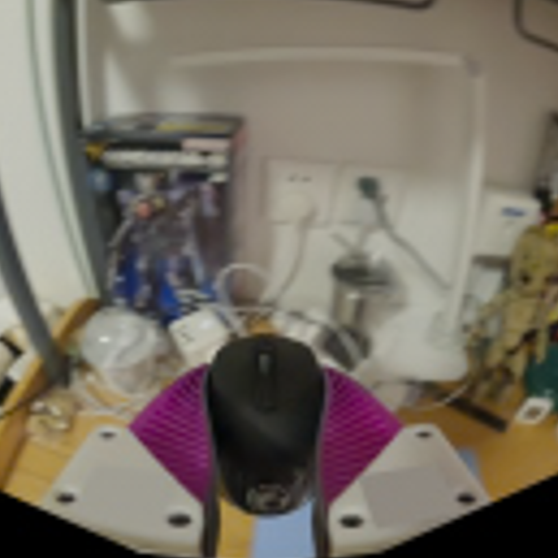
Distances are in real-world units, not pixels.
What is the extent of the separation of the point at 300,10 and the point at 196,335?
1.377 feet

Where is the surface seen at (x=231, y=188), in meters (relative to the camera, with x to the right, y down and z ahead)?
(-0.053, -0.101, 0.412)

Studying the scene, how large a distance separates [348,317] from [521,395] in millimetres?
311

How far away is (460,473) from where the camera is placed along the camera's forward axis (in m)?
0.081

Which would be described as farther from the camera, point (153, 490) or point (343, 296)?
point (343, 296)

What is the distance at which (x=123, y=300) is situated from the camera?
1.756 ft

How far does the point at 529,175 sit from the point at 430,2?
0.321m

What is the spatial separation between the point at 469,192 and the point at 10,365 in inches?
30.48

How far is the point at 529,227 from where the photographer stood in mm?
414

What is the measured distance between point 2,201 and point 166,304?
28.2 centimetres

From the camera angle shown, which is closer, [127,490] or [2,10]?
[127,490]

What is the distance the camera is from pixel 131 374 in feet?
1.416

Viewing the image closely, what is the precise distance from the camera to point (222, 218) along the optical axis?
0.434m

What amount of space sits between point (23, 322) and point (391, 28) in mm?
552

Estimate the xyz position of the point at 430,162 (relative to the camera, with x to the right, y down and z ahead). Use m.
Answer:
(0.199, -0.145, 0.447)

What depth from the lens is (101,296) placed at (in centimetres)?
58.0

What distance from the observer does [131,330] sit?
439 mm

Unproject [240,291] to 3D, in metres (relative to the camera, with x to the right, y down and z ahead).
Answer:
(-0.060, 0.021, 0.585)

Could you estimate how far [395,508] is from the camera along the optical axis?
7.4 cm

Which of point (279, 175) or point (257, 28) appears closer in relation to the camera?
point (257, 28)

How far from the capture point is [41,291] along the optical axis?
654mm
